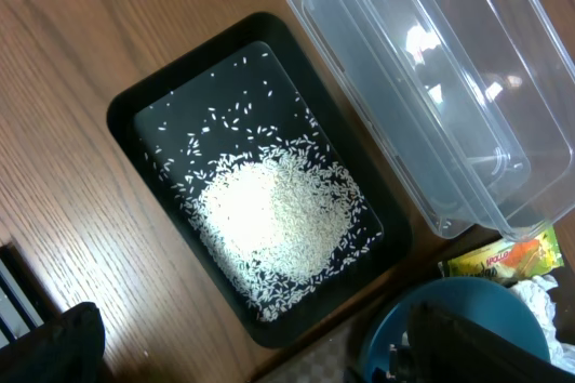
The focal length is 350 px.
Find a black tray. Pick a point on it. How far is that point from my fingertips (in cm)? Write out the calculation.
Where the fingertips would meet: at (250, 319), depth ≈ 9.5 cm
Black tray: at (262, 31), depth ≈ 34.8 cm
Ahead = object depth − fingertip depth = 34.8 − 9.5 = 25.3 cm
Right of the fingertips ≈ 0.9 cm
Down from the fingertips ≈ -19.6 cm
Straight-line distance = √(ahead² + right² + down²) = √(25.3² + 0.9² + (-19.6)²) = 32.0 cm
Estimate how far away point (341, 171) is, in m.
0.366
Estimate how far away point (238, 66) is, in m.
0.350
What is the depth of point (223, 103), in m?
0.348
